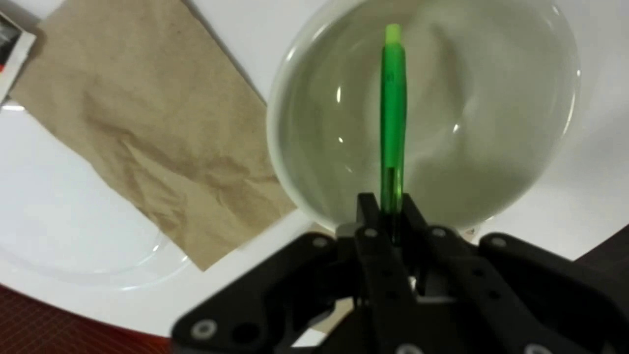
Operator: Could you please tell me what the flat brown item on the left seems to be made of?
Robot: Brown paper
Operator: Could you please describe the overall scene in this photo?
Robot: A black gripper at the bottom of the view holds a slim green pen-like object over a white bowl. To the left, a crumpled brown sheet or bag lies partly over a clear, rounded item on a white surface. A dark reddish surface shows in the lower-left corner.
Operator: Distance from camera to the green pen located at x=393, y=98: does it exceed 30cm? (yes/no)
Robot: no
